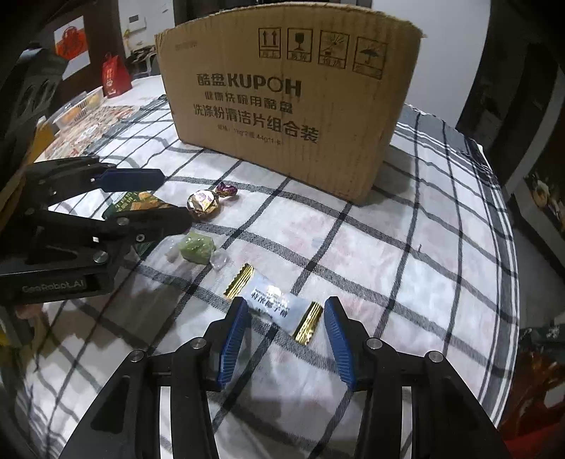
Question: the camera and the spot at [374, 103] less than 6 cm apart? Format: JSON
Answer: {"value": false}

Question: Looking at this photo, what's the depth of the spot at [366, 379]? Use cm. Format: JSON
Answer: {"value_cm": 6}

Question: How far away does the spot at [334, 170] sit from the point where this was shot? Use cm. Format: JSON
Answer: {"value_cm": 16}

Question: Straight-line distance, the spot at [346, 330] to the spot at [345, 237]? Use cm. Format: JSON
Answer: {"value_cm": 9}

Question: How much distance separates the camera from the spot at [303, 66]? Use cm. Format: JSON
Answer: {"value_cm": 10}

Question: For my depth test, please say which of the spot at [346, 330] and the spot at [345, 237] is the farther object. Format: JSON
Answer: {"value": "spot at [345, 237]"}

Question: Please estimate how far the spot at [334, 170] lies from the spot at [260, 320]. Use cm. Format: JSON
Answer: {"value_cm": 12}

